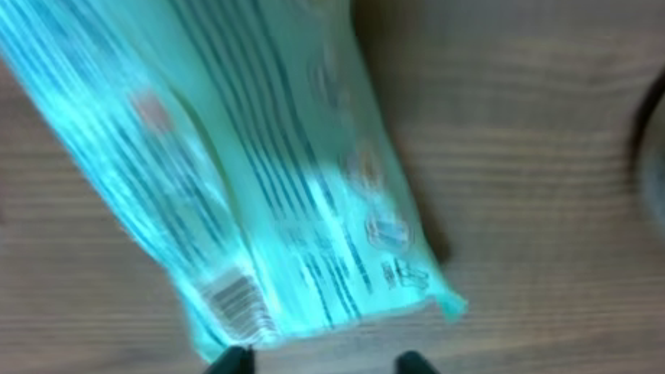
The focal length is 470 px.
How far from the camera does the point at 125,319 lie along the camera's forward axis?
0.147m

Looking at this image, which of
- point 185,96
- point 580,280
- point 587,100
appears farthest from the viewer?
point 580,280

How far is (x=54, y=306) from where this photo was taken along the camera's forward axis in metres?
0.144

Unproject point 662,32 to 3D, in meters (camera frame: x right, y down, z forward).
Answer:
(0.078, -0.036, 0.111)

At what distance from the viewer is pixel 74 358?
0.505 ft

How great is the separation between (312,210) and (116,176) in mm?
44

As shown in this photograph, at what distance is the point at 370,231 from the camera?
10.9cm

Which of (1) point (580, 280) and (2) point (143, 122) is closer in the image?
(2) point (143, 122)

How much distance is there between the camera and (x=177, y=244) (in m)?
0.111

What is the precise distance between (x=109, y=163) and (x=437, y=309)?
0.104 metres

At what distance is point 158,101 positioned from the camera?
0.094 m

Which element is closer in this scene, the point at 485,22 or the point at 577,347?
the point at 485,22

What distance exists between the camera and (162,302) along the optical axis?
0.144 meters

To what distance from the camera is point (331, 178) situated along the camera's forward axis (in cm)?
10.2

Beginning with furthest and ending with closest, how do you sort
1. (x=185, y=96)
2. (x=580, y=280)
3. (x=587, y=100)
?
(x=580, y=280)
(x=587, y=100)
(x=185, y=96)

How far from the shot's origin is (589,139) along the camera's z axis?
0.123 m

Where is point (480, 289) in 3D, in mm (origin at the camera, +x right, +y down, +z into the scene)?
(46, 32, 144)

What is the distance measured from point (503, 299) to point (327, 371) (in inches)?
2.49

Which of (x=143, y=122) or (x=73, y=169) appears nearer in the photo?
(x=143, y=122)

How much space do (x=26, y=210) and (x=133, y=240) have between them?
3.0 centimetres

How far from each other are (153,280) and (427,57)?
10.1cm

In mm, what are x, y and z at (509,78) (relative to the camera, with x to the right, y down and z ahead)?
(43, -26, 115)
